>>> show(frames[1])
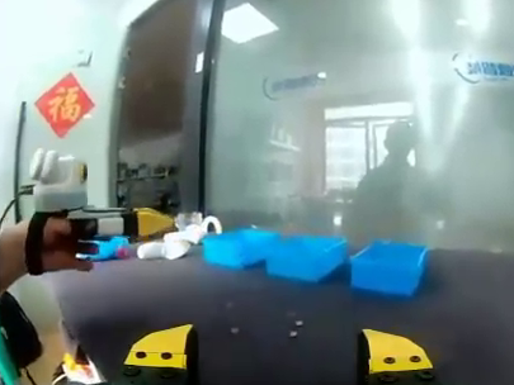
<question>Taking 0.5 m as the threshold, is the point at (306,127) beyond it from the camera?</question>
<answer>Yes.</answer>
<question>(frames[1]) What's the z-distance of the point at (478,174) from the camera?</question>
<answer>Roughly 0.532 m.</answer>
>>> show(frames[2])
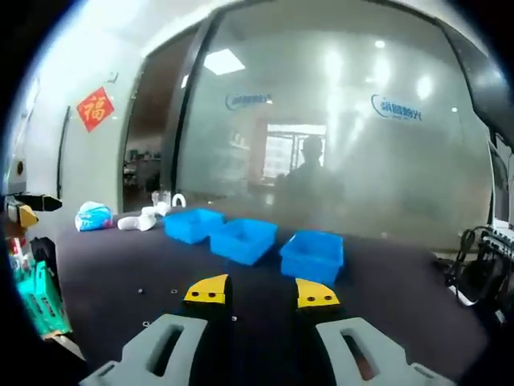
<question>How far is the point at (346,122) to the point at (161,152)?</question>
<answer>Roughly 0.942 m.</answer>
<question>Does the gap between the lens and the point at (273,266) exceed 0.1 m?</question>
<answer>Yes.</answer>
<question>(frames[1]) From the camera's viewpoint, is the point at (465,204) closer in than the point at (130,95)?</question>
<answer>Yes.</answer>
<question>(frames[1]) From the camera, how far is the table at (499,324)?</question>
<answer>Roughly 0.193 m.</answer>
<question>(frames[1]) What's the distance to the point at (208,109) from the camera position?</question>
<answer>Roughly 1.098 m.</answer>
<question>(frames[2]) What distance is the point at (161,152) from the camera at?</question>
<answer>Roughly 0.822 m.</answer>
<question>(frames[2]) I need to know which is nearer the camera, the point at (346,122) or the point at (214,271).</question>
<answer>The point at (214,271).</answer>
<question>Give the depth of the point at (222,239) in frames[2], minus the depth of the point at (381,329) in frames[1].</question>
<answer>0.089 m.</answer>
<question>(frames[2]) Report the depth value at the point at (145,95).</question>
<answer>Roughly 1.023 m.</answer>
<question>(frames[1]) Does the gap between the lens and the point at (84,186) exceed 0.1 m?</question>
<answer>Yes.</answer>
